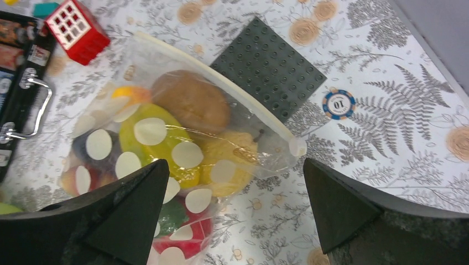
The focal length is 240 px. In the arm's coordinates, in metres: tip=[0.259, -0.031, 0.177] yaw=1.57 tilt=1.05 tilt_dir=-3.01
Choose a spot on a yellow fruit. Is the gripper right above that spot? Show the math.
Yellow fruit: pixel (232, 147)
Where the gripper would land: (256, 167)
Error right in the image ~ -0.021 m
Error up in the image ~ 0.019 m
Image right, in the arm's axes = (cos(yaw), sin(yaw)) = (cos(1.57), sin(1.57)) = (0.001, 1.000)
Image up, in the arm's axes = (-sin(yaw), cos(yaw)) = (-1.000, 0.001)
Move = error right * image right + error up * image up = -0.021 * (0.001, 1.000) + 0.019 * (-1.000, 0.001) = (-0.019, -0.021) m
Target = tip + move = (0.259, -0.031) + (-0.019, -0.021) = (0.240, -0.052) m
Length of the move = sqrt((-0.019)**2 + (-0.021)**2) = 0.028 m
Lined up (within 0.02 m)? 0.028 >= 0.02, so no
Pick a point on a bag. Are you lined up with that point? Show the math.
Bag: pixel (171, 113)
Where the gripper would land: (256, 167)
Error right in the image ~ -0.074 m
Error up in the image ~ 0.051 m
Image right, in the arm's axes = (cos(yaw), sin(yaw)) = (cos(1.57), sin(1.57)) = (0.001, 1.000)
Image up, in the arm's axes = (-sin(yaw), cos(yaw)) = (-1.000, 0.001)
Move = error right * image right + error up * image up = -0.074 * (0.001, 1.000) + 0.051 * (-1.000, 0.001) = (-0.051, -0.074) m
Target = tip + move = (0.259, -0.031) + (-0.051, -0.074) = (0.208, -0.105) m
Length of the move = sqrt((-0.051)**2 + (-0.074)**2) = 0.090 m
Lined up (within 0.02 m)? 0.090 >= 0.02, so no
